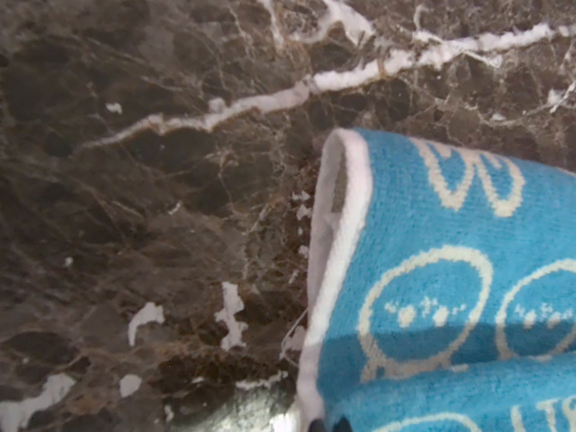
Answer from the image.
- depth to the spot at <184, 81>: 10.5 cm
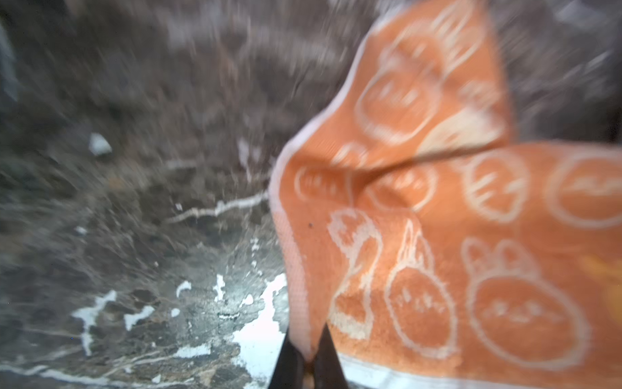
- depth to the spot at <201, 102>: 14.8 cm
